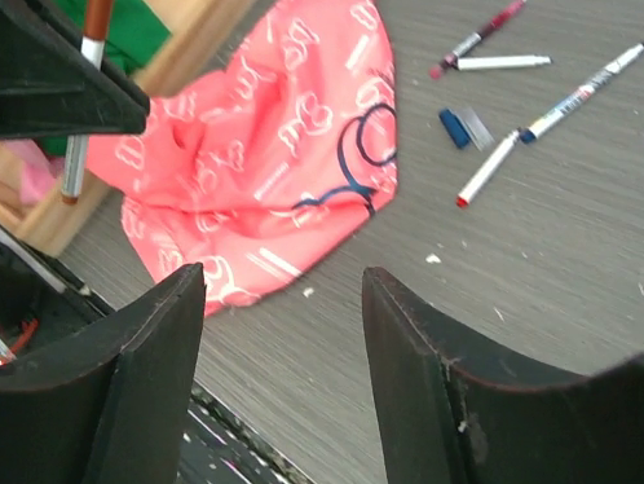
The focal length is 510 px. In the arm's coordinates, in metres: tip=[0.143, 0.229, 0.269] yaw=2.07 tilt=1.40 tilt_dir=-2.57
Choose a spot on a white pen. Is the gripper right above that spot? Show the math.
White pen: at (493, 163)
Going straight down, the gripper lands at: (410, 407)
Error right in the picture ≈ 0.090 m
Error up in the picture ≈ 0.187 m
Picture right, in the arm's axes = (cos(yaw), sin(yaw)) = (cos(2.07), sin(2.07)) = (-0.479, 0.878)
Picture up, in the arm's axes = (-sin(yaw), cos(yaw)) = (-0.878, -0.479)
Move = error right × picture right + error up × picture up = 0.090 × (-0.479, 0.878) + 0.187 × (-0.878, -0.479) = (-0.207, -0.011) m
Goal = tip + move = (0.143, 0.229) + (-0.207, -0.011) = (-0.064, 0.218) m
Length of the move = √((-0.207)² + (-0.011)²) = 0.207 m
Lined up (within 0.02 m)? 0.207 ≥ 0.02, so no
